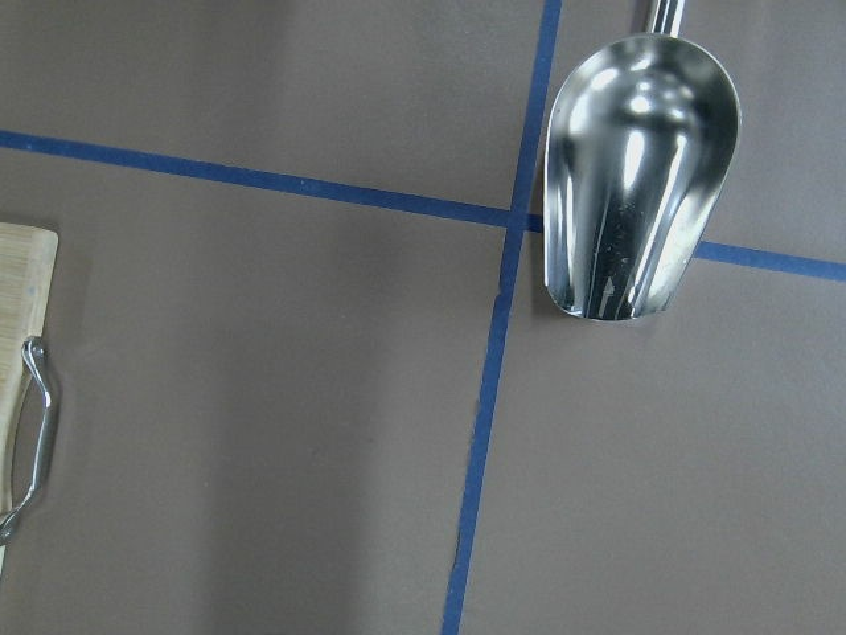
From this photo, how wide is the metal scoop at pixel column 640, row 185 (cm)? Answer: 9.3 centimetres
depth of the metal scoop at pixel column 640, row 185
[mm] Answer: 313 millimetres
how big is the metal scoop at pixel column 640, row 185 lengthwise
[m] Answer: 0.145 metres
